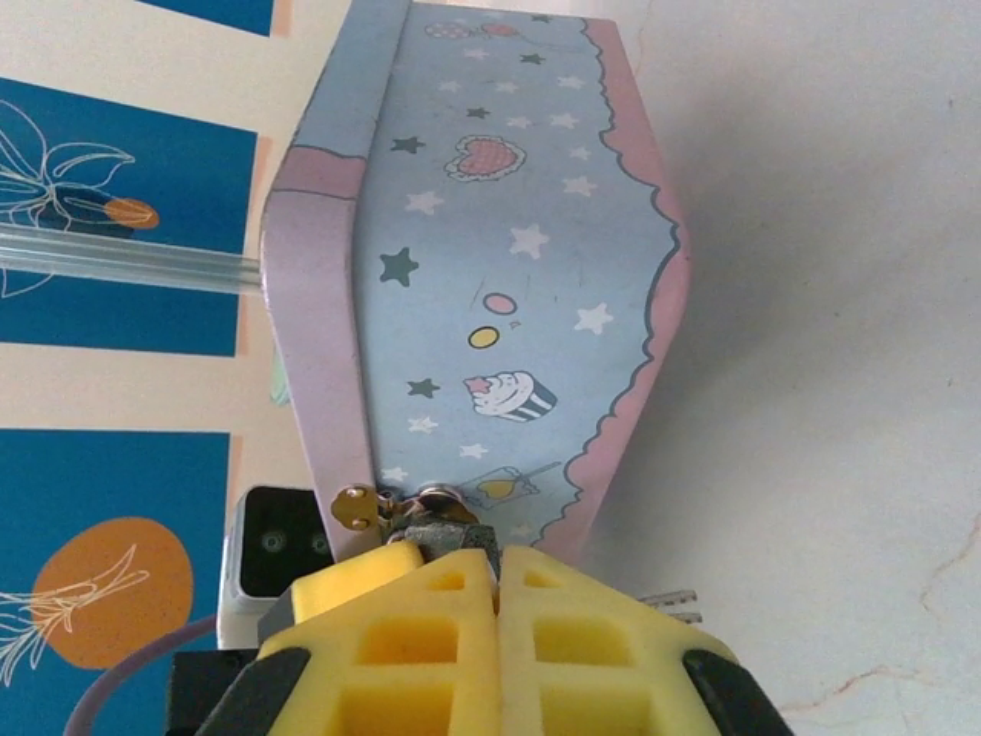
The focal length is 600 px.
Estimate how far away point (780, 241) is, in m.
0.173
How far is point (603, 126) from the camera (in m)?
0.127
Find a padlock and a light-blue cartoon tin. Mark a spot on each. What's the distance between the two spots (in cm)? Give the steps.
Padlock: at (445, 537), depth ≈ 14.4 cm
Light-blue cartoon tin: at (506, 261), depth ≈ 10.6 cm
Gap in the image plane ≈ 6.1 cm
Depth gap = 14.4 - 10.6 = 3.8 cm
Total distance = √(gap in the image plane² + depth gap²) = √(6.1² + 3.8²) = 7.2 cm
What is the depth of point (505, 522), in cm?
16.2
